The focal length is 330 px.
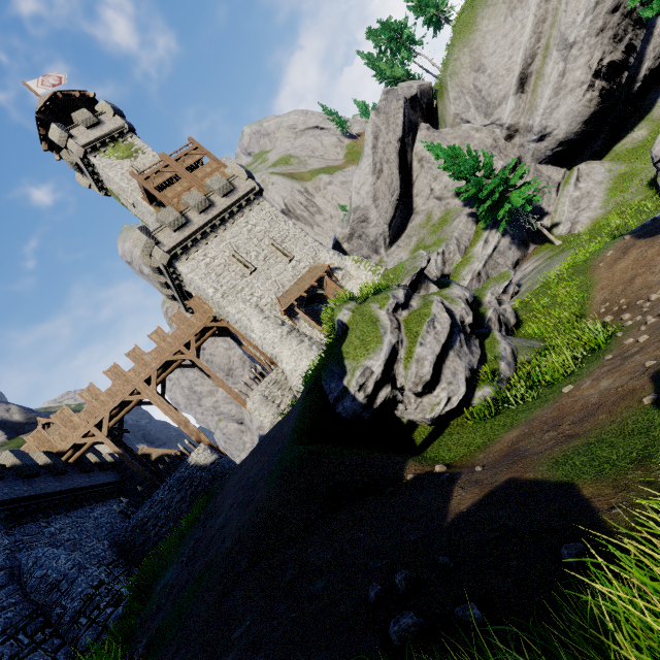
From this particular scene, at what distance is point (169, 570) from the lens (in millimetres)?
12930

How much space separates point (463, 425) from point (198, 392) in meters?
64.1

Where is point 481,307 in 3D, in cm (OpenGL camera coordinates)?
(816, 120, -1783)

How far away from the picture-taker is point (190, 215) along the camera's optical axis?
87.5 ft

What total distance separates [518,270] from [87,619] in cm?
3467

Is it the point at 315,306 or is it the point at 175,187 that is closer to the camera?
the point at 175,187

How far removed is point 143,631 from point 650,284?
20076mm

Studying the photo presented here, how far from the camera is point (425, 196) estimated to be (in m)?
34.9

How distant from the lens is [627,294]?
13.1 metres

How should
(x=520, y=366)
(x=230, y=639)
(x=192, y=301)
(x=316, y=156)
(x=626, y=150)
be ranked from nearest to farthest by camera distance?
1. (x=230, y=639)
2. (x=520, y=366)
3. (x=192, y=301)
4. (x=626, y=150)
5. (x=316, y=156)

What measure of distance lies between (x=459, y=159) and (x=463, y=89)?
12.4m

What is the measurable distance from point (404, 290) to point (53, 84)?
4727cm

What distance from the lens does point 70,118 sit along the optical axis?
36000 millimetres

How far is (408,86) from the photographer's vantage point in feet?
111

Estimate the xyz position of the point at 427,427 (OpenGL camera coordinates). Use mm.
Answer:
(3329, -3329, -11273)

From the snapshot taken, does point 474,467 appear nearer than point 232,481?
Yes

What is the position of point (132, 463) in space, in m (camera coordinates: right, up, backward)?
(-13.75, -9.30, -22.97)

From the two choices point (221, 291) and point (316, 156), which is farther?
point (316, 156)

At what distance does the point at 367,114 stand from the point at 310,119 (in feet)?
82.7

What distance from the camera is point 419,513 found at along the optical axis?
6137 mm

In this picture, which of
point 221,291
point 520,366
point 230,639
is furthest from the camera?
point 221,291

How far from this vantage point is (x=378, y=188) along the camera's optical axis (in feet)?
110

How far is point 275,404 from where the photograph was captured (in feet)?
83.8
